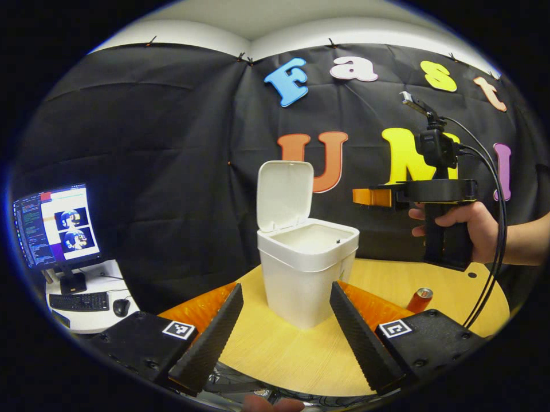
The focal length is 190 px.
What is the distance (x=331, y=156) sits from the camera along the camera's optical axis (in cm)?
69.5

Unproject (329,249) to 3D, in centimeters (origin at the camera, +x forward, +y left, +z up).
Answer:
(33.0, -10.4, -9.4)

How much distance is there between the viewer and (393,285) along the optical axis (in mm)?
507

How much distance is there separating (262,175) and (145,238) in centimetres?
67.2

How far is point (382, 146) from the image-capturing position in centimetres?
57.8

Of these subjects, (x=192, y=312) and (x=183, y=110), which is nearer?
(x=192, y=312)

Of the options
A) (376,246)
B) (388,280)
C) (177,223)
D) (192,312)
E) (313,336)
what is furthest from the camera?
(177,223)

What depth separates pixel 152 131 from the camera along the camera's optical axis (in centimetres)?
61.3

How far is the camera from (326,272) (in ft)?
1.094

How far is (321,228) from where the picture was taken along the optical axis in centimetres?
51.3

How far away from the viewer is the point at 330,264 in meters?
0.335

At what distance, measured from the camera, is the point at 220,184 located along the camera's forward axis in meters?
0.907

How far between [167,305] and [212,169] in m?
0.880

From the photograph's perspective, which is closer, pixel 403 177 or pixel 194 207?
pixel 403 177

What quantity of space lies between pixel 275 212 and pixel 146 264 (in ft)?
2.381

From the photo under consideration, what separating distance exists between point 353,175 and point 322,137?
0.739 feet

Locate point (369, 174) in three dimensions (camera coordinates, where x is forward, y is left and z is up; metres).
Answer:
(0.626, -0.362, 0.139)

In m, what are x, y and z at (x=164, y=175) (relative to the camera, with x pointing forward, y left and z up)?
(0.706, 0.501, 0.155)

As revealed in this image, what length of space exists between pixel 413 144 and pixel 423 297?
59.2 cm

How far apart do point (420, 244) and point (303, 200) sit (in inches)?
22.09

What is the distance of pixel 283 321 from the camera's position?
42.4cm

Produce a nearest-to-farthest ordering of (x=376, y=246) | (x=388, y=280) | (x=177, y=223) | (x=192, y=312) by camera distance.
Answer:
(x=192, y=312)
(x=388, y=280)
(x=376, y=246)
(x=177, y=223)
